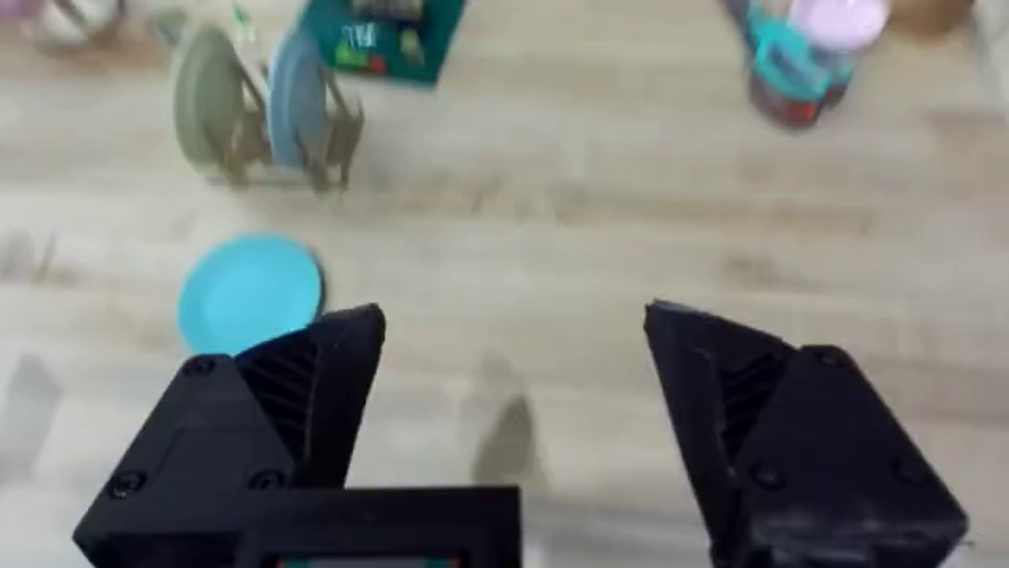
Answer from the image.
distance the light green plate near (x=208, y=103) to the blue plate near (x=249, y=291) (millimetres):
148
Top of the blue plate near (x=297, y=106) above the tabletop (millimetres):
112
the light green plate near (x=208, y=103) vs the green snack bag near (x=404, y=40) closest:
light green plate
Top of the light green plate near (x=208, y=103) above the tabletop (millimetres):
115
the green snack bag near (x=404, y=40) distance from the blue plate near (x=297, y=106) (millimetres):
159
